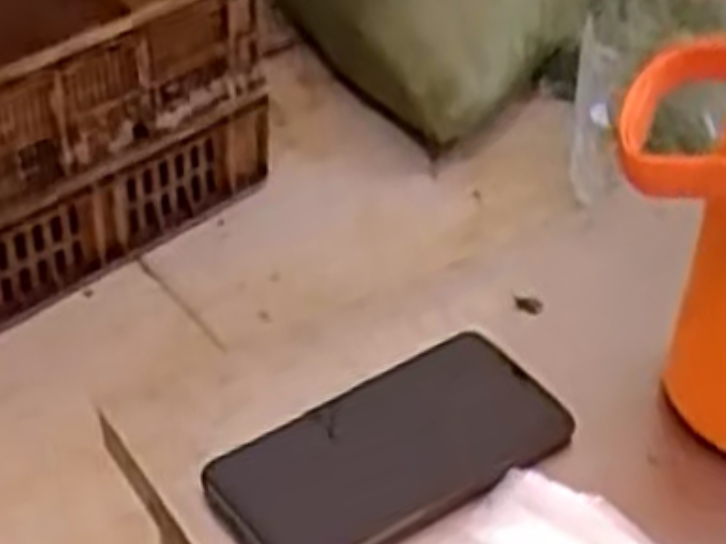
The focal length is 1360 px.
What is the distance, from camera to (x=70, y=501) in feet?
3.941

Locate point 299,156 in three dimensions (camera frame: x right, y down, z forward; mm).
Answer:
(-78, -141, 1668)

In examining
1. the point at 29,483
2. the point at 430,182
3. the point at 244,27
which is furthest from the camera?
the point at 430,182

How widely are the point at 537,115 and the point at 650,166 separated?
1171mm

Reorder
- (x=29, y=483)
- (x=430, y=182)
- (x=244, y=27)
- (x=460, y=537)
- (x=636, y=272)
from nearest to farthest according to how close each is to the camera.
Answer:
(x=460, y=537) → (x=636, y=272) → (x=29, y=483) → (x=244, y=27) → (x=430, y=182)

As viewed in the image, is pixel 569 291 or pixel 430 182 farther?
pixel 430 182

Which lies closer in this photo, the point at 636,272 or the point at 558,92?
the point at 636,272

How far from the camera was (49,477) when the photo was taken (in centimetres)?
122.2

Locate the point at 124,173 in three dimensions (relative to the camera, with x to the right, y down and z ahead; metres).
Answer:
(-0.234, -0.097, 1.353)

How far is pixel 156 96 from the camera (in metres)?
1.305

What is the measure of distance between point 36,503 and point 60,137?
1.086ft

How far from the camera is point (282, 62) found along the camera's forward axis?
1.843 meters

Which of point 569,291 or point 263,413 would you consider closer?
point 263,413

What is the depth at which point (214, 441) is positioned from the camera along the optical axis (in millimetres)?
590

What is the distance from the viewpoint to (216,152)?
1.477 m

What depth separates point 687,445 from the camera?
2.053 ft

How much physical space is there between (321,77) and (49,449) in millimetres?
689

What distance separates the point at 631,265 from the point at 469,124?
3.079 ft

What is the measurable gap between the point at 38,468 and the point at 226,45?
46.9cm

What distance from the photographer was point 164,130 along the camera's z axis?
1.352 metres

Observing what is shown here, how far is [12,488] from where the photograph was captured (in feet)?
3.972

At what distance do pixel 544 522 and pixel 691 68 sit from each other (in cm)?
20.5

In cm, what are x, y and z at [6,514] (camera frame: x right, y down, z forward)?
(-30.9, 21.1, 119.1)
